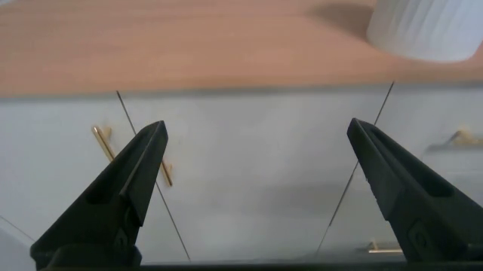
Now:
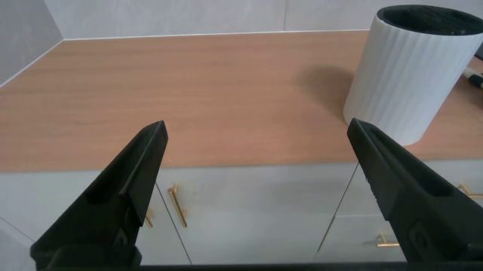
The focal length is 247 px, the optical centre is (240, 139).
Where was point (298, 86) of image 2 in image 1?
[309, 17]
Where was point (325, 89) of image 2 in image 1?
[343, 19]
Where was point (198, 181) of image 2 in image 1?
[184, 114]
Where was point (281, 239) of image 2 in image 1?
[289, 210]
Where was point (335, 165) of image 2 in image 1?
[362, 89]
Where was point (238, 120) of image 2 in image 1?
[237, 41]
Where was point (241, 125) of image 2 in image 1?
[240, 45]
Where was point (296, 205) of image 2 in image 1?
[308, 156]
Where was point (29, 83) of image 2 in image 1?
out of view
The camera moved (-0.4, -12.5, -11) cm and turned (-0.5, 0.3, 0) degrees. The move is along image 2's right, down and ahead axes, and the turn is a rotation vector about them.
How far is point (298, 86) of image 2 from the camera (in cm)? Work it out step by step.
In image 1: (309, 17)
Lens distortion: small
Corrected for the turn = (309, 17) rotated by (0.5, -0.3, 0) degrees = (308, 14)
Shift in y = 14 - 86 = -72 px
Pixels from centre = 14 - 139 = -125 px
Depth = (focal length * move down - pixels from centre * move ahead) / shift = (247 * (-12.5) - (-125) * (-11)) / (-72) = (-3087.5 - 1375) / (-72) = -4462.5 / (-72) = 62.0 cm
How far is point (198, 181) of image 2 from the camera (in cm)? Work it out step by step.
In image 1: (184, 114)
Lens distortion: small
Corrected for the turn = (184, 114) rotated by (0.5, -0.3, 0) degrees = (183, 112)
Shift in y = 112 - 181 = -69 px
Pixels from centre = 112 - 139 = -27 px
Depth = (focal length * move down - pixels from centre * move ahead) / shift = (247 * (-12.5) - (-27) * (-11)) / (-69) = (-3087.5 - 297) / (-69) = -3384.5 / (-69) = 49.1 cm
